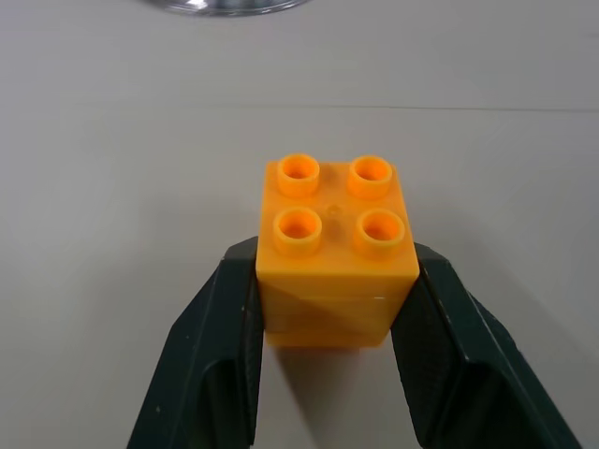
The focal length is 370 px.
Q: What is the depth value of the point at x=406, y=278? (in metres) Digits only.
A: 0.070
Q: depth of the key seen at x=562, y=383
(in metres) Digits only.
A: not found
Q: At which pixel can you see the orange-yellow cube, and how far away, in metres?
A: x=334, y=244, 0.073 meters
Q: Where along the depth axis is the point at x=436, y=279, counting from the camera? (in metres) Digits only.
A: 0.069
